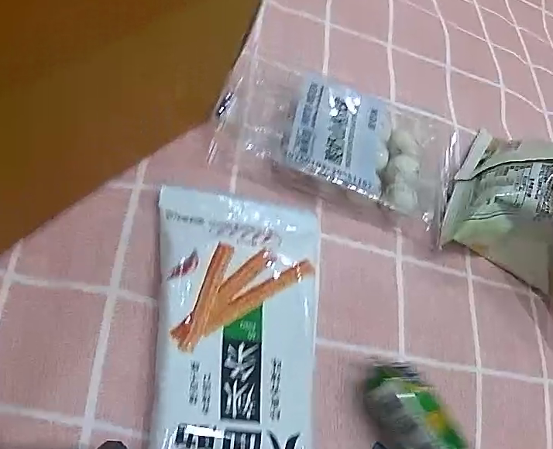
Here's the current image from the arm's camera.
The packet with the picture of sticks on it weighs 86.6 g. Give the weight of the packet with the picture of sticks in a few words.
86.6 g
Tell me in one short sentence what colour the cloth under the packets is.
The cloth is pink with white lines.
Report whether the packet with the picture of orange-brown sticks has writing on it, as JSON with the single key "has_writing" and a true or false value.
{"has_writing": true}
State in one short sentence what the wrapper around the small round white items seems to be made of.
The wrapper seems to be made of clear plastic.
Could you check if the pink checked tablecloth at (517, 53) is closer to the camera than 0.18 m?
no
